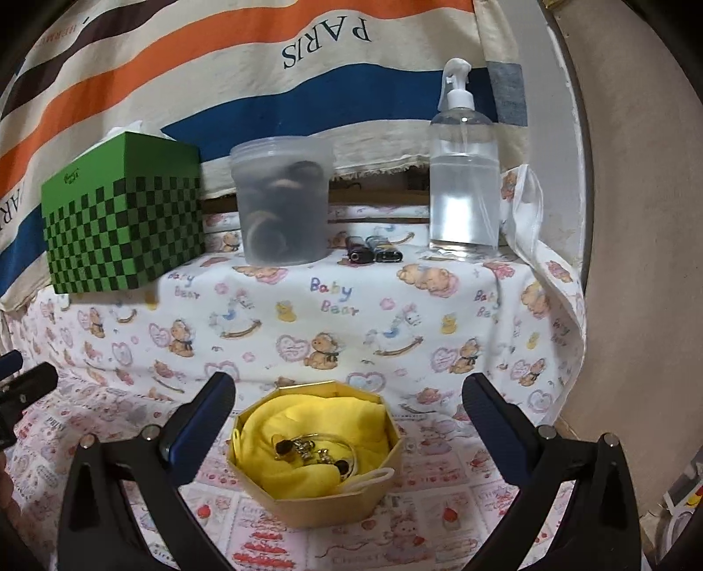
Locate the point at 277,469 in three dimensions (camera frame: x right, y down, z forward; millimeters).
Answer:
(-47, 113, 145)

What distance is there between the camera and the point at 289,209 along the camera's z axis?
0.201 metres

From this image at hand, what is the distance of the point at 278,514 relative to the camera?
122 mm

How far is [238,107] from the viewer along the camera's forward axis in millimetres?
225

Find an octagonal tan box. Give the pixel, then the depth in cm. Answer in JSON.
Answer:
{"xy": [317, 453], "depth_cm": 17.7}

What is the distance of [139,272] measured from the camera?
170 mm

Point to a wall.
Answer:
[637,264]

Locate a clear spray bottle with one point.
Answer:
(464, 176)

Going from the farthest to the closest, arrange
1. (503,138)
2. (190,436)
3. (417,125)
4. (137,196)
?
(417,125) → (503,138) → (137,196) → (190,436)

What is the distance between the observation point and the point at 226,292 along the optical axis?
20.0cm

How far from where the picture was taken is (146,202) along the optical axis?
0.559ft

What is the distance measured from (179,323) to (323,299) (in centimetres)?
13.4

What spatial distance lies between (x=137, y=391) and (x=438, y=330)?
0.341 m

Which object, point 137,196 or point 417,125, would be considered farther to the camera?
point 417,125

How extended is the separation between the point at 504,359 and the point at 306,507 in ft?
0.625

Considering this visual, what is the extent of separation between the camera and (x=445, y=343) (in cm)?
21.5

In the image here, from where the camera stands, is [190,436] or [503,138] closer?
[190,436]

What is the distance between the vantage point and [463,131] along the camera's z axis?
0.652 ft

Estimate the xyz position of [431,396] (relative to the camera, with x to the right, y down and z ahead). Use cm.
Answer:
(7.7, 9.4, 23.2)

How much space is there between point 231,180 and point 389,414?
282mm

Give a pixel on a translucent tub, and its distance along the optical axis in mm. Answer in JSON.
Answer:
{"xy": [281, 202], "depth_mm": 197}
